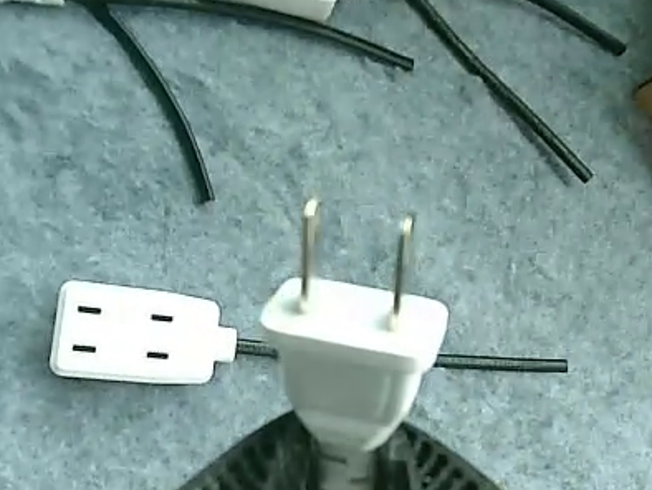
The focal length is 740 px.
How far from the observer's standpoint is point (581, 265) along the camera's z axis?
0.994ft

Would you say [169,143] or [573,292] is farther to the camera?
[573,292]

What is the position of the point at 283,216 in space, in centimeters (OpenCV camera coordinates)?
(-1.5, -1.1, 27.8)

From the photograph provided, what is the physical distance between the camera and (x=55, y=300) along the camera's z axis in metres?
0.254

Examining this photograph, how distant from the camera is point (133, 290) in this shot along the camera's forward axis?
0.793ft

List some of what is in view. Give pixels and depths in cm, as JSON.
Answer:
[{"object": "white two-prong plug", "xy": [349, 333], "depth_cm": 9.7}, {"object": "lone white outlet socket", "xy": [144, 333], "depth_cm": 23.9}]

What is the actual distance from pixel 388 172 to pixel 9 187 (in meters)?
0.132

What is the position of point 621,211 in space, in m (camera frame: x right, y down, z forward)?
(0.127, -0.015, 0.313)

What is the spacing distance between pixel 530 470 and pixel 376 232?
0.110 m

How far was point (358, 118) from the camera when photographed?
0.958 ft

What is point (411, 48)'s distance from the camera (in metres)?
0.304

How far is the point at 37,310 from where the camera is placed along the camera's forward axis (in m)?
0.252

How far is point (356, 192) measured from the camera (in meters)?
0.286

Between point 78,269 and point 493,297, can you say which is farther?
point 493,297

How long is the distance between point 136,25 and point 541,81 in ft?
0.535

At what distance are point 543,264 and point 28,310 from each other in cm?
19.1

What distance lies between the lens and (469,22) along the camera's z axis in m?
0.313

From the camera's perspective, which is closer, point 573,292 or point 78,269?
point 78,269
